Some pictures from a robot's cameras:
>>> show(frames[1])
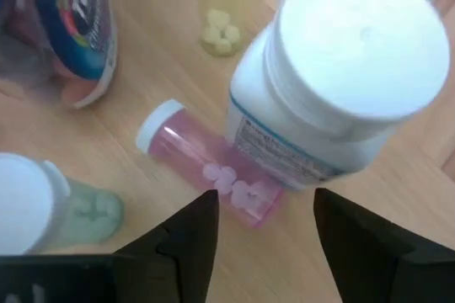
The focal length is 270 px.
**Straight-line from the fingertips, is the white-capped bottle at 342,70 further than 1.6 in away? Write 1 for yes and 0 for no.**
1

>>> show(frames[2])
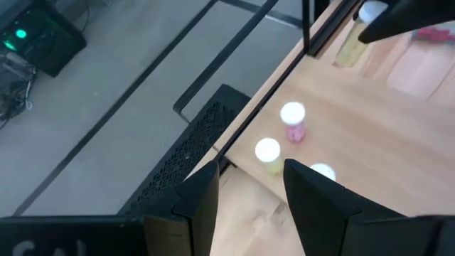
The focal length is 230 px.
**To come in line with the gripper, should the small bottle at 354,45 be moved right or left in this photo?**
left

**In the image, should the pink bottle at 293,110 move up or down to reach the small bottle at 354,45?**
up

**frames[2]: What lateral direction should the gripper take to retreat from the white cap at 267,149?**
left

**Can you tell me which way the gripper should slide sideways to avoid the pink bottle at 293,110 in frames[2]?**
left

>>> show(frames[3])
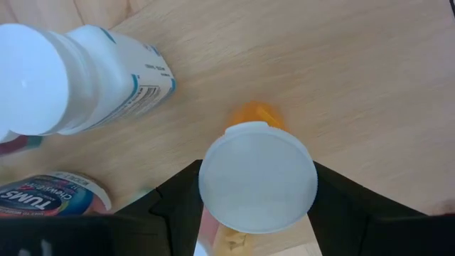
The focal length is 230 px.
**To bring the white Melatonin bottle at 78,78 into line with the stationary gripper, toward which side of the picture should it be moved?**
right

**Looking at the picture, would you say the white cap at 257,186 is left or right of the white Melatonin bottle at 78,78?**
right

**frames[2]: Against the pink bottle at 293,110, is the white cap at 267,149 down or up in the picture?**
down

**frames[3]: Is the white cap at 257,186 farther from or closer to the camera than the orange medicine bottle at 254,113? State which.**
closer

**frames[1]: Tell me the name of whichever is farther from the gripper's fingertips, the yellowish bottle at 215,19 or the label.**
the yellowish bottle

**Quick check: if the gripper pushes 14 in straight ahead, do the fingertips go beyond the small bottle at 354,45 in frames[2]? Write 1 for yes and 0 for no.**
1

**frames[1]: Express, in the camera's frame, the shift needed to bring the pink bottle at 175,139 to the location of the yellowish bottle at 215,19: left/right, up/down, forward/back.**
right: 0.5 in, up: 2.5 in, forward: 1.0 in

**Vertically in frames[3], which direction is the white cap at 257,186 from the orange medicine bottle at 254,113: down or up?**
down

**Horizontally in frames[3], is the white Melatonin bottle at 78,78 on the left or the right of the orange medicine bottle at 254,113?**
left

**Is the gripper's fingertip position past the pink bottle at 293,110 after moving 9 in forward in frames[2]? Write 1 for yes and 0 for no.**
1

